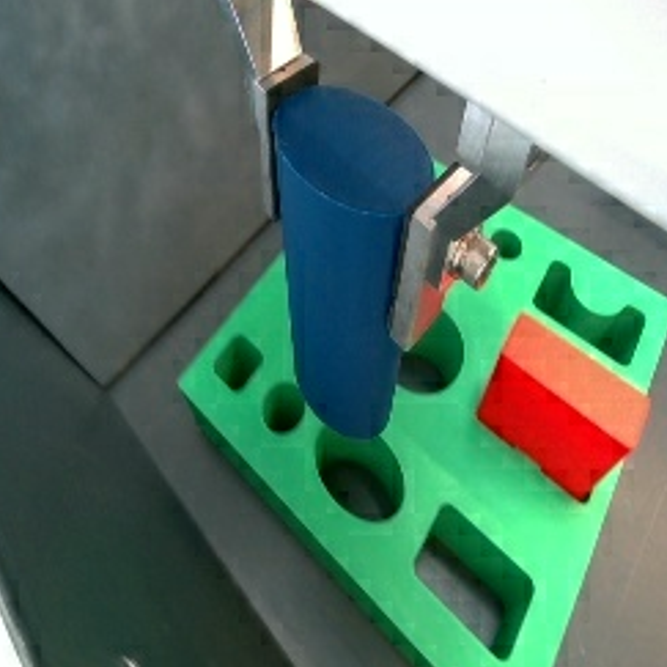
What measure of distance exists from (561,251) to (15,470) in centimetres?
32.9

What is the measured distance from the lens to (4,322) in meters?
0.254

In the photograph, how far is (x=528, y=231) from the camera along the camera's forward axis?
31.2 cm

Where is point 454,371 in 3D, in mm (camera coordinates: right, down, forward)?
(81, 19, 292)

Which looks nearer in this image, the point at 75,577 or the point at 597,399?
the point at 75,577

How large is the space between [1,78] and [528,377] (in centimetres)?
35.4

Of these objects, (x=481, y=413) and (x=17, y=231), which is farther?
(x=17, y=231)

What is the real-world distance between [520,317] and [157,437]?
0.247 meters

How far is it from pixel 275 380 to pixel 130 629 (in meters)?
0.132

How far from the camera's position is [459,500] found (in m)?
0.232

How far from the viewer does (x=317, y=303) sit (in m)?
0.149

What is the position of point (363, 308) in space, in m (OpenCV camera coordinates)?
(0.010, -0.006, 0.143)

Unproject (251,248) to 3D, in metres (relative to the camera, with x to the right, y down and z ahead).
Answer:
(-0.073, -0.057, 0.382)

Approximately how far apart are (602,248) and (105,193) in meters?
0.402

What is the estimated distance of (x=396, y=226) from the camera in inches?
4.82

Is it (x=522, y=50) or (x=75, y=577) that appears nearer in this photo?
(x=522, y=50)

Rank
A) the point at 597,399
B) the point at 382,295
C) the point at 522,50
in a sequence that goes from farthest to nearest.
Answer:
the point at 597,399 → the point at 382,295 → the point at 522,50

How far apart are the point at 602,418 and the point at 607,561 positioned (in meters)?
0.111

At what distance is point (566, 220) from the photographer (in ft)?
1.257

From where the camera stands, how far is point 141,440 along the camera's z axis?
1.005 ft

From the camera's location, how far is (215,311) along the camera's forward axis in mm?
353

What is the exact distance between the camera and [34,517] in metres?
0.156

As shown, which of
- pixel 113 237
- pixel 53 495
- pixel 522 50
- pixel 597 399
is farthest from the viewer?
pixel 113 237
